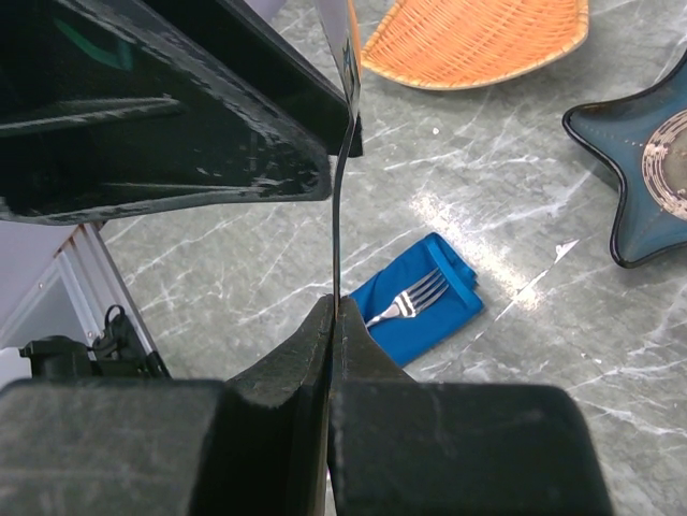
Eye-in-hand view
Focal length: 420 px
What's the camera's distance to the fork seen at (409, 301)?
Answer:
I'd estimate 40.5 cm.
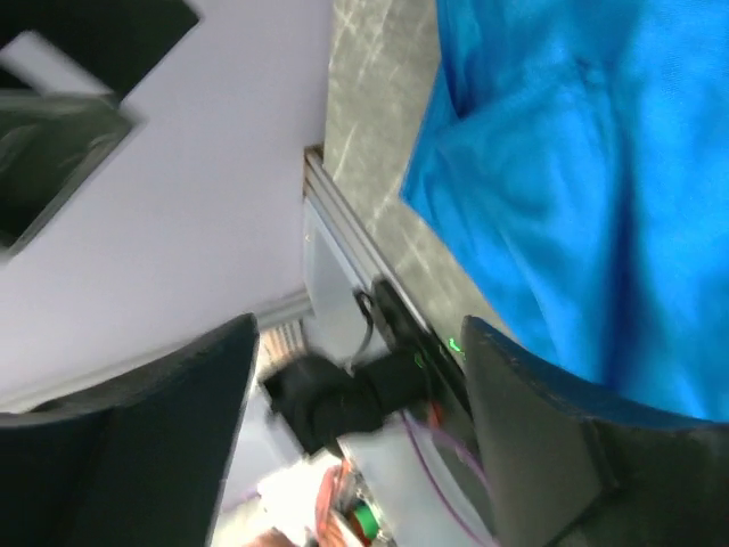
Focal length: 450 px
What's the camera's distance to the surface at (373, 509)?
Answer:
I'd estimate 82.7 cm.
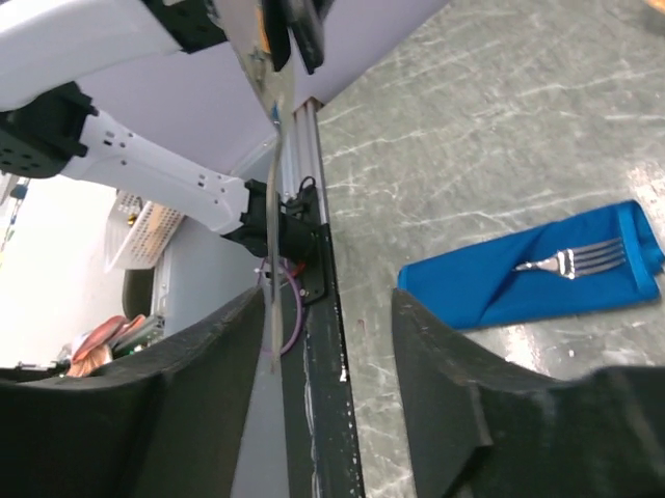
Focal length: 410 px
What's the camera's distance to the fork seen at (570, 259)?
Answer:
I'd estimate 36.9 cm.
